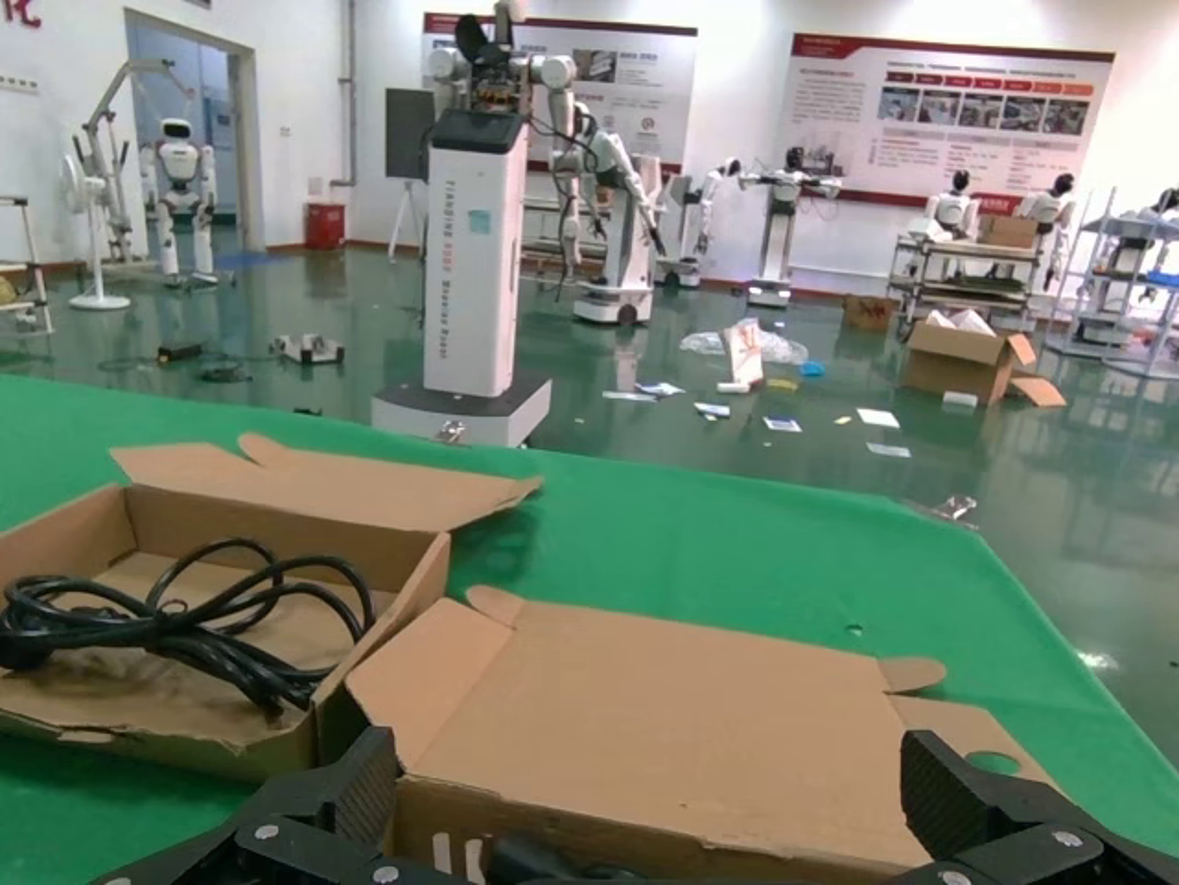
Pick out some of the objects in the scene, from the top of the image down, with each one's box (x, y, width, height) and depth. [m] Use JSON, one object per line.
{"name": "white humanoid robot", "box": [372, 0, 210, 446], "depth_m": 2.466}
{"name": "red white wall poster", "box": [422, 13, 274, 157], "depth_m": 6.720}
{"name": "red white wall poster", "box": [783, 33, 332, 179], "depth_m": 6.364}
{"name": "white humanoid robot", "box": [573, 103, 92, 221], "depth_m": 5.468}
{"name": "white humanoid robot", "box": [142, 118, 77, 168], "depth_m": 5.346}
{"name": "white humanoid robot", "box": [739, 148, 103, 160], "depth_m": 6.613}
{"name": "white standing fan", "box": [61, 155, 70, 155], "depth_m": 4.760}
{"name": "white humanoid robot", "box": [656, 159, 85, 129], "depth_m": 6.888}
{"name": "white humanoid robot", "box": [908, 170, 72, 108], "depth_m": 5.891}
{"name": "white humanoid robot", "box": [1015, 173, 59, 118], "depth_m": 5.623}
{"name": "metal cart", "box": [0, 195, 53, 142], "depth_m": 4.047}
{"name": "red box", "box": [306, 203, 38, 46], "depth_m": 6.821}
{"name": "metal cart", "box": [888, 234, 151, 107], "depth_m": 5.842}
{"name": "open brown cardboard box", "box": [901, 323, 166, 84], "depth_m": 4.547}
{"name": "clear plastic bag", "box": [680, 328, 129, 37], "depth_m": 4.950}
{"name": "open brown cardboard box", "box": [0, 435, 540, 345], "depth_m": 0.512}
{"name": "coiled black cable", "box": [0, 538, 376, 177], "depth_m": 0.374}
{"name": "open brown cardboard box", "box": [346, 586, 702, 299], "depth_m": 0.343}

